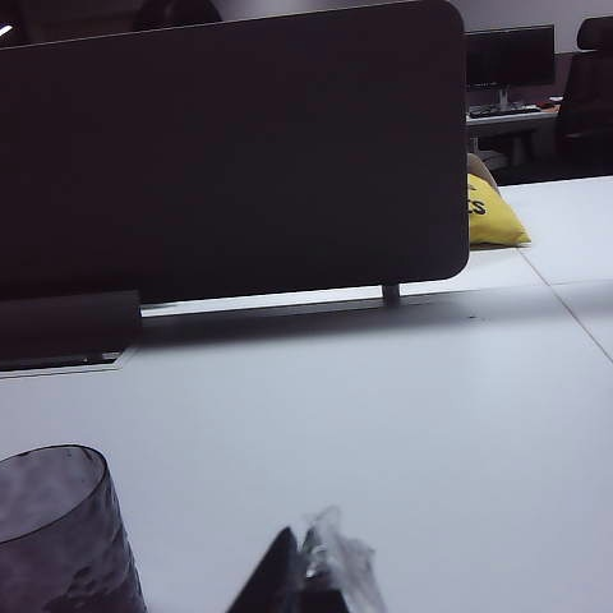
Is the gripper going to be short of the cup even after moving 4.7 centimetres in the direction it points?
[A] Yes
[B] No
A
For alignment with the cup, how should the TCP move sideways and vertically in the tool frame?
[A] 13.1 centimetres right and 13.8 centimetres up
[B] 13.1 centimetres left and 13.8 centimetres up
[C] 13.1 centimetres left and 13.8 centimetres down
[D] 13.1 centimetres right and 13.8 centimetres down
C
